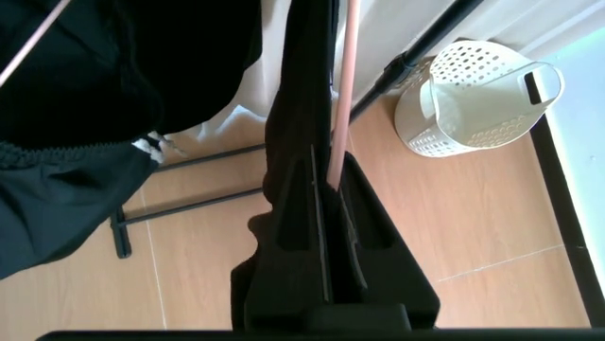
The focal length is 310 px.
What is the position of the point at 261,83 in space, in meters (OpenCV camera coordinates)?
(-0.112, -0.248, 0.887)

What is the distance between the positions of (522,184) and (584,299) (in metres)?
0.521

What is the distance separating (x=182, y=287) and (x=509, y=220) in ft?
4.370

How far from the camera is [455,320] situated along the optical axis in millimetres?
1202

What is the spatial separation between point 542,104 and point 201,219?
4.024 feet

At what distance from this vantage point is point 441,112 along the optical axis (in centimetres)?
129.4

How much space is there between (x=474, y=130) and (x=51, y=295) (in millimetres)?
1661

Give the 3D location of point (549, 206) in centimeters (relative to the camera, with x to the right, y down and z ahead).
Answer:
(107.7, 15.9, 132.6)

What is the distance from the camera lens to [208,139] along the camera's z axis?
119.7 centimetres

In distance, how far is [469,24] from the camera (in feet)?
2.916

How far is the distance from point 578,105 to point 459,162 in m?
0.461

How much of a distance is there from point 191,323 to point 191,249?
0.835 feet

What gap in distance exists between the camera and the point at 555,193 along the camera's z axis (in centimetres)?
130.5

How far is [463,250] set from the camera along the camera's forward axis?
4.098 feet

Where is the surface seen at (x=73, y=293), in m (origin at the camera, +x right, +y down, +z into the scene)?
(-0.775, 0.420, 1.047)

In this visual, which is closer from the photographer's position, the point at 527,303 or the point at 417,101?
the point at 417,101

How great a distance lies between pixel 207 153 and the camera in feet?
3.896

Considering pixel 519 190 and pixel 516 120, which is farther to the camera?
pixel 519 190

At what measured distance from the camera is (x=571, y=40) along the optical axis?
1.115m

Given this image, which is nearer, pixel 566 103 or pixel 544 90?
pixel 544 90

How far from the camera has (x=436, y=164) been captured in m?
1.291
